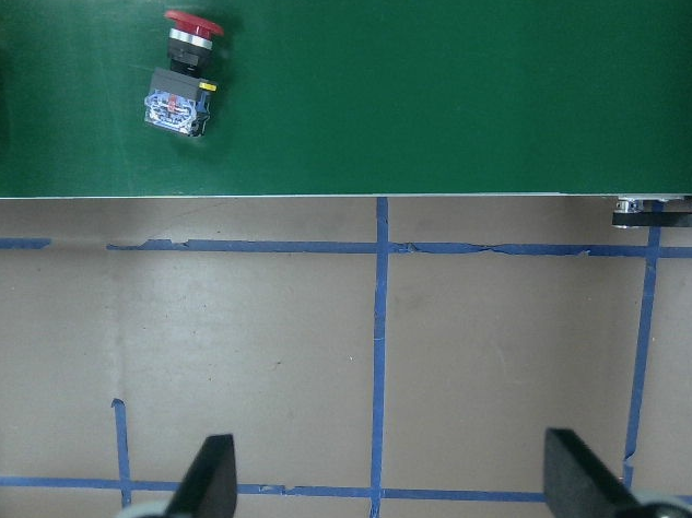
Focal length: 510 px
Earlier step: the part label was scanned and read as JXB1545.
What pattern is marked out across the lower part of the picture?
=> Strips of blue tape form a rough grid there.
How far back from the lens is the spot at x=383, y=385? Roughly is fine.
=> 48 centimeters
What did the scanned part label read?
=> The part label read JXB1545.
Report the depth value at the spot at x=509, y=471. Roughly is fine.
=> 48 centimeters
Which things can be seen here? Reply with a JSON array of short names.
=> ["red push button switch", "green surface", "tan surface", "blue tape", "metal and black part at the right edge", "two dark gripper fingers"]
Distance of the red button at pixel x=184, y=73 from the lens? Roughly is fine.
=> 36 centimeters
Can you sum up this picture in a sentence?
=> A push button switch with a red top lies on a green surface, above a tan surface marked with blue tape, with two dark gripper fingers at the bottom edge.
